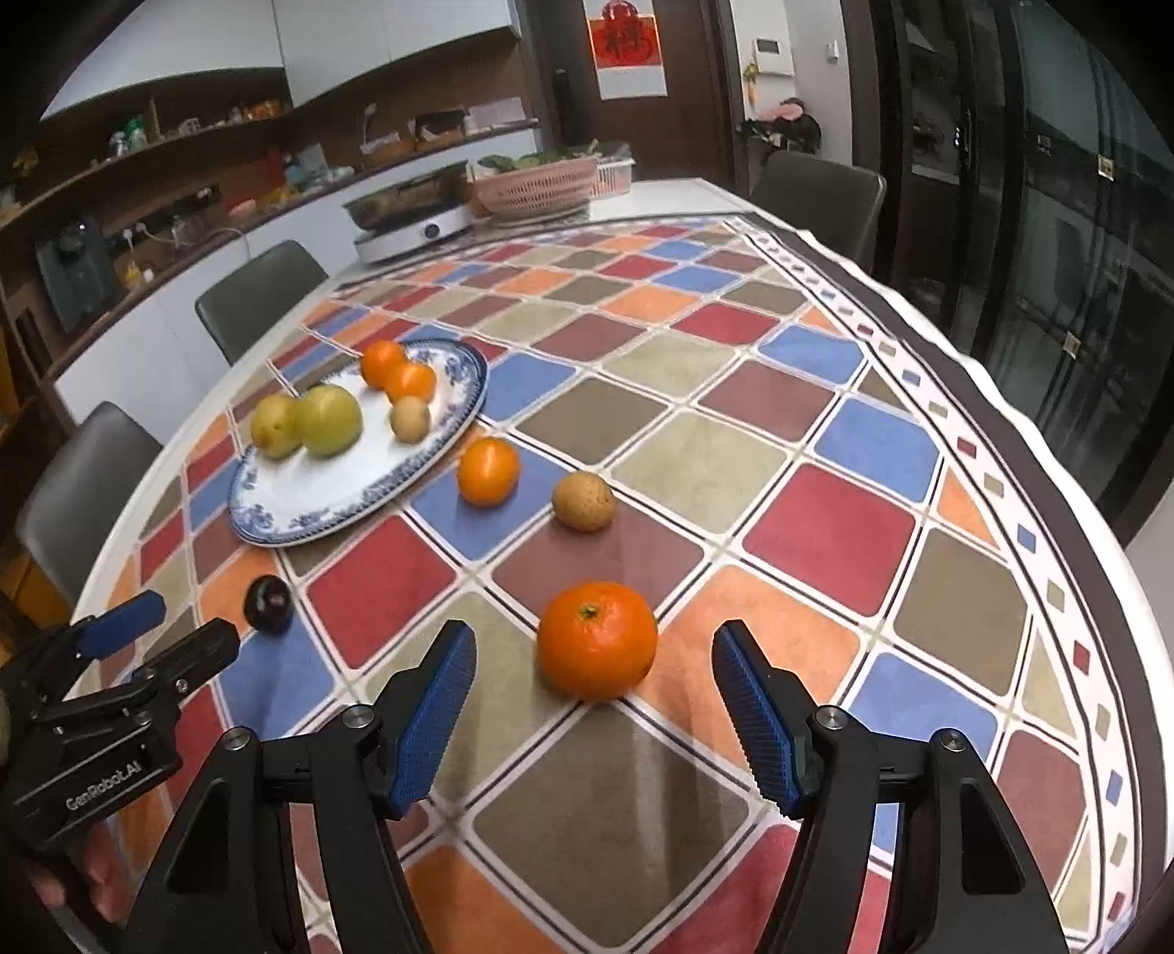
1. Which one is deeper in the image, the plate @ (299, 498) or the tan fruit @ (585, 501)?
plate
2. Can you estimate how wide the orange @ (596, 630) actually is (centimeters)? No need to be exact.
4
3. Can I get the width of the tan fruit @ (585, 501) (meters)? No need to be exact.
0.03
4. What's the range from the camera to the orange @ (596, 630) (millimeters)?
135
